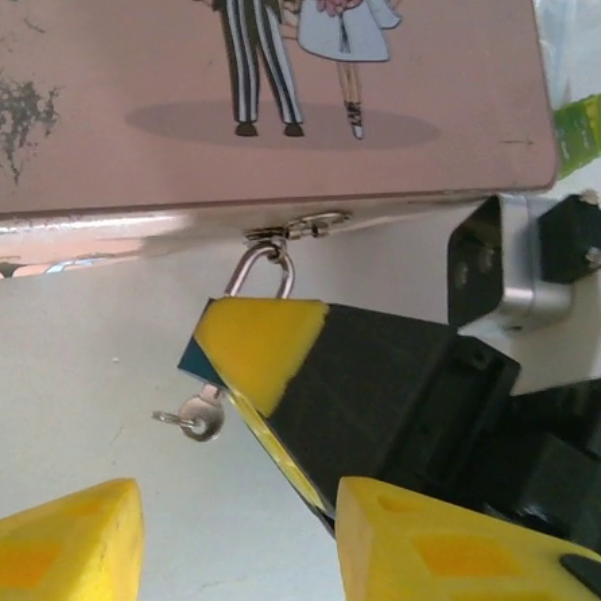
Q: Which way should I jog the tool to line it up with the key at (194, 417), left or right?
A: left
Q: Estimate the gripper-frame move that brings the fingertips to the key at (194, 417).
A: left: 16 millimeters / down: 56 millimeters / forward: 99 millimeters
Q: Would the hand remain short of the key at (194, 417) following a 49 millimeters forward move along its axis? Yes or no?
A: yes
